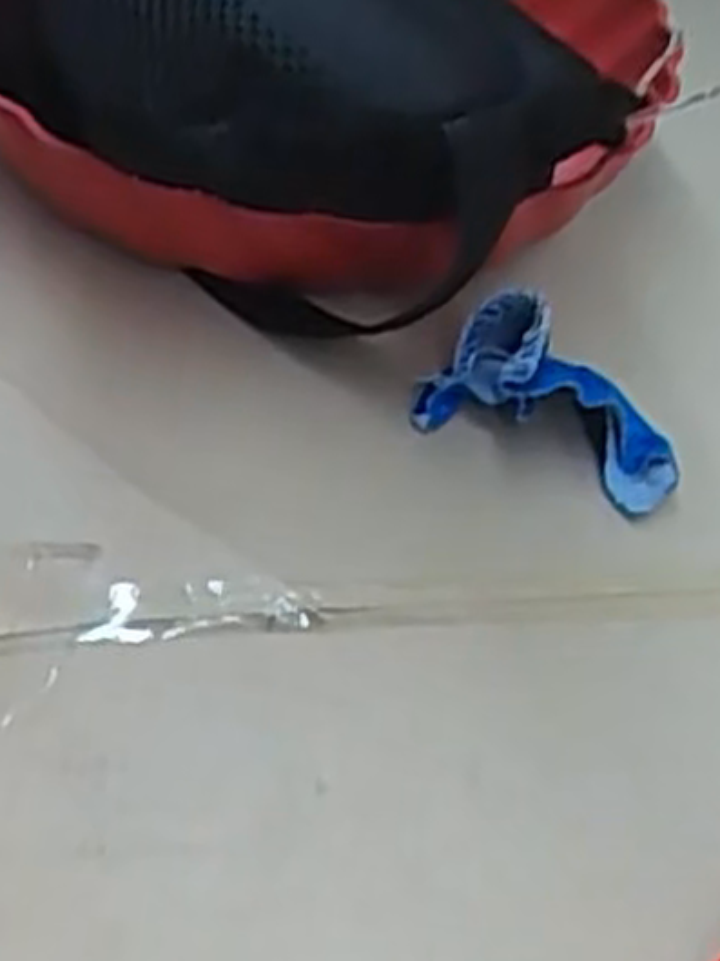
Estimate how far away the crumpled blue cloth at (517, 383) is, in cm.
38.0
